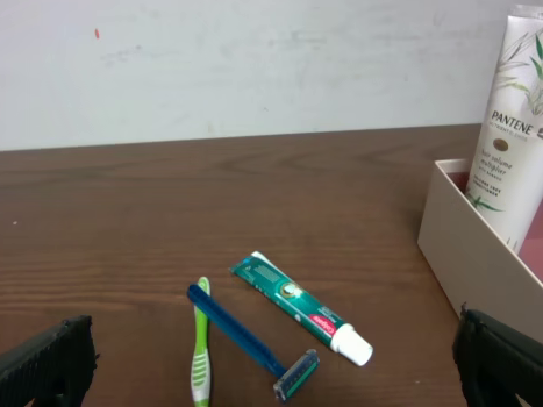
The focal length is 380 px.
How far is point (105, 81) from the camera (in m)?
0.556
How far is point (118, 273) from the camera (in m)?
0.352
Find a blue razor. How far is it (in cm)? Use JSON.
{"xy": [291, 377], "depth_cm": 24.5}
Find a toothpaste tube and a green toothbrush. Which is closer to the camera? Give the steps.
Toothpaste tube: pixel (257, 271), depth ≈ 32.8 cm
Green toothbrush: pixel (200, 364), depth ≈ 25.1 cm
Comparison: 25.1 < 32.8
Closer to the camera: green toothbrush
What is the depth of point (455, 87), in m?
0.586
